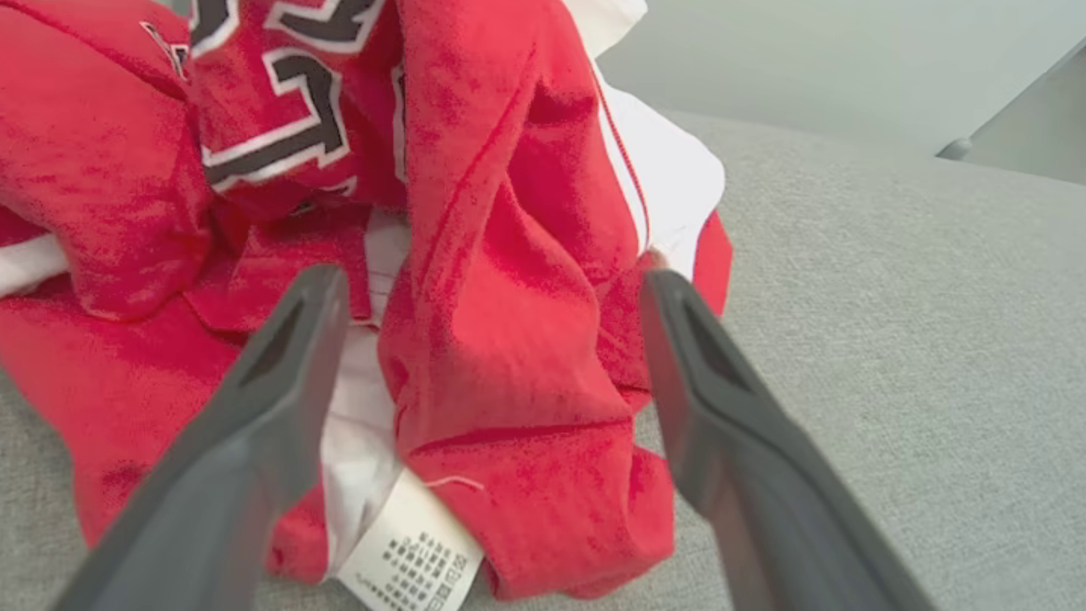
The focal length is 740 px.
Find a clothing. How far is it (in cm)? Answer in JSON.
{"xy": [436, 64], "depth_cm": 12.0}
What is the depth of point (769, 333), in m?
0.31
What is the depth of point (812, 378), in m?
0.30
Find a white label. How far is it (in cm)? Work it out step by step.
Position in the image: (409, 563)
Opposite edges: (369, 527), (464, 598)
Apparent span = √((464 - 369)² + (598 - 527)²) = 119 px
Physical span ≈ 2.5 cm
Distance = focal length × physical span / apparent span = 740 × 2.5 / 119 = 15.5 cm
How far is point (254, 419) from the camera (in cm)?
7.9
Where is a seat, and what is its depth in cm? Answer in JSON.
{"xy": [933, 412], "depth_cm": 31.8}
